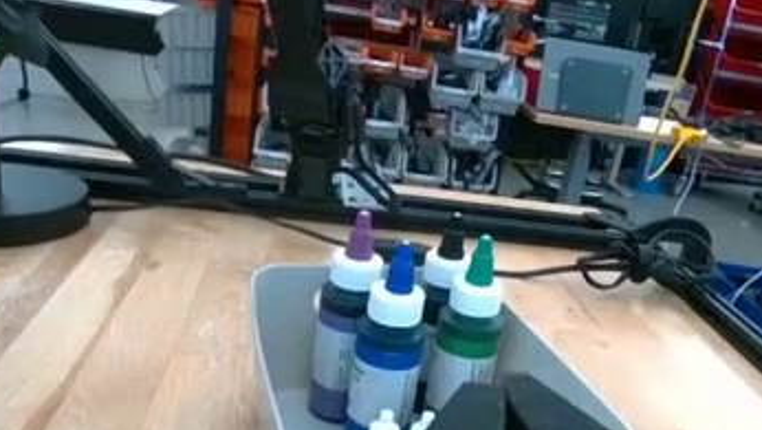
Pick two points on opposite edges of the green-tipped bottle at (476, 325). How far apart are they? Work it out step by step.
Actual size ≈ 3.1 cm
Edge pixels: (442, 318), (500, 331)
Size in the image = sqrt((500 - 442)^2 + (331 - 318)^2) = 59 px
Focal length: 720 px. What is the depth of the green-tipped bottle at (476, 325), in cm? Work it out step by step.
Distance from the camera = focal length * actual size / size in the image = 720 * 3.1 / 59 = 37.8 cm
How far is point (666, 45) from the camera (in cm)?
363.8
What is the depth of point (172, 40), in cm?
256.5
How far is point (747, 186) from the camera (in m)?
4.05
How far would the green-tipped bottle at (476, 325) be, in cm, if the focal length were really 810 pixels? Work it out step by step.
Distance from the camera = focal length * actual size / size in the image = 810 * 3.1 / 59 = 42.6 cm
